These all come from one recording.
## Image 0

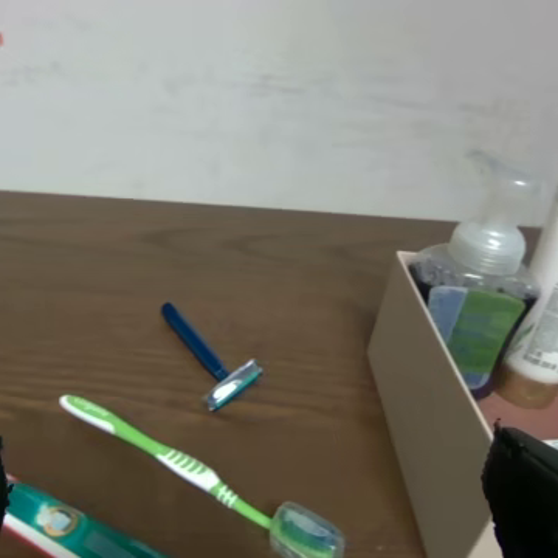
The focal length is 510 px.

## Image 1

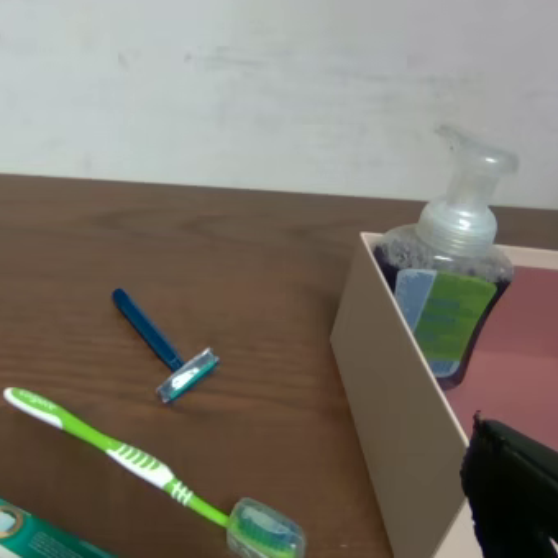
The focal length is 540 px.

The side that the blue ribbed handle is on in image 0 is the left.
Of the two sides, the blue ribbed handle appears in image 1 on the left.
